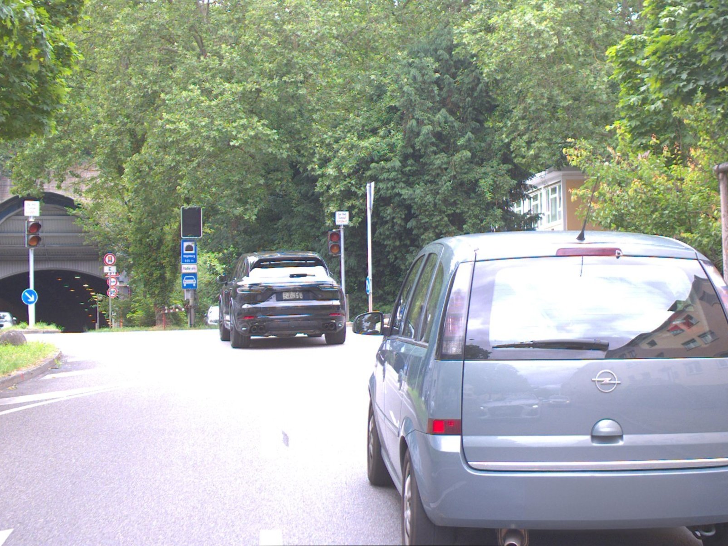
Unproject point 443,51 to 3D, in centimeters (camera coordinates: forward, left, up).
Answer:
(5038, -258, 711)

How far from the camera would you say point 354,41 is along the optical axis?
51.7m

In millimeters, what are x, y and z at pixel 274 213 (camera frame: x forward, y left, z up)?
(54435, 3133, 2071)

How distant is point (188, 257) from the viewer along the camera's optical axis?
65.1 m

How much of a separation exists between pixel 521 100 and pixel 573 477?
4338 centimetres

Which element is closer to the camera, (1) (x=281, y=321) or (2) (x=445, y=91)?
(1) (x=281, y=321)

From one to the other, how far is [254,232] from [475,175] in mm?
10523

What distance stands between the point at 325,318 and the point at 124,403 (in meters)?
10.2

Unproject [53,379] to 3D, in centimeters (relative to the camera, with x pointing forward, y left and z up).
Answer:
(1973, 393, -134)

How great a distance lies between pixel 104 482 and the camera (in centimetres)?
1033

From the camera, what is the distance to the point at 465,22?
5083 cm

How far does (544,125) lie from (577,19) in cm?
544

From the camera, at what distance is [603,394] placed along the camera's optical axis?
20.6 feet

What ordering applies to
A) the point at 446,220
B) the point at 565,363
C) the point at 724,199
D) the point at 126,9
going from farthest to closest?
the point at 126,9 > the point at 446,220 > the point at 724,199 > the point at 565,363

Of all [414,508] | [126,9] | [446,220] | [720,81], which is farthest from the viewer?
[126,9]

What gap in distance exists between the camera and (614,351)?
259 inches

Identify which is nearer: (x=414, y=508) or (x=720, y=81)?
(x=414, y=508)

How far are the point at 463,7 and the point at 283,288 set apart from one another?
29.4 m

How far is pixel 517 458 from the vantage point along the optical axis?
627 centimetres

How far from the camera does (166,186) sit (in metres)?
58.2

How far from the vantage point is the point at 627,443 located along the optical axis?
6.23 metres

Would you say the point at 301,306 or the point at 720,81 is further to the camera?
the point at 301,306

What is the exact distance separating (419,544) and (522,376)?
1.34 m
